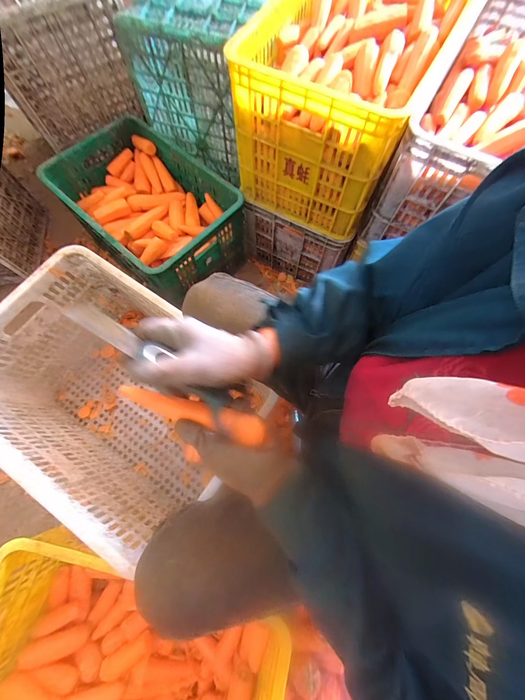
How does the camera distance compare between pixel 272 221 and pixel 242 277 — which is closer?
pixel 272 221

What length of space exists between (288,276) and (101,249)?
30.48 inches

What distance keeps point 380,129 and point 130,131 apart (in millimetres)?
914

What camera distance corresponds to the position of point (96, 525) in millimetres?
472

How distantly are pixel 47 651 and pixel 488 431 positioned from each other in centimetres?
94.7

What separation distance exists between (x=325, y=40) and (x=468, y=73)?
1.130 feet

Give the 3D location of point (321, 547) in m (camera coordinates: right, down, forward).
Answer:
(0.056, 0.188, 0.248)

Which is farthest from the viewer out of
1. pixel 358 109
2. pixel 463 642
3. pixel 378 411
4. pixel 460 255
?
pixel 358 109

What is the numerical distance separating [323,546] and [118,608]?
2.321 ft

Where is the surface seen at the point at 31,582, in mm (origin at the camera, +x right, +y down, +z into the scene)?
(-487, 489, 550)

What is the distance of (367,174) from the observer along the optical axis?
1.732ft

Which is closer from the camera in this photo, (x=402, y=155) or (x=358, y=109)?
(x=358, y=109)

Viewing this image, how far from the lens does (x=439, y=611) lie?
163 millimetres

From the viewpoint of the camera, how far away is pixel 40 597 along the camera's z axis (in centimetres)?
59.0

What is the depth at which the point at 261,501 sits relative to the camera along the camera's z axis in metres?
0.262

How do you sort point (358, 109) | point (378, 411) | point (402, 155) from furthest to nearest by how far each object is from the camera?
point (402, 155) → point (358, 109) → point (378, 411)

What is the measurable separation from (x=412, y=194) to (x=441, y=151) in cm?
9.2

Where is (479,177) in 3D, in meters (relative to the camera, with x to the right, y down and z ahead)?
(0.375, -0.299, 0.451)

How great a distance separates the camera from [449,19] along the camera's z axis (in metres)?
0.546

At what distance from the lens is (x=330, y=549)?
0.245 metres

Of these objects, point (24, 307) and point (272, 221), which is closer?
point (24, 307)

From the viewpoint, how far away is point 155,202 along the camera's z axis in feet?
2.920

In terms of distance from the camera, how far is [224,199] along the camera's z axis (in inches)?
32.62
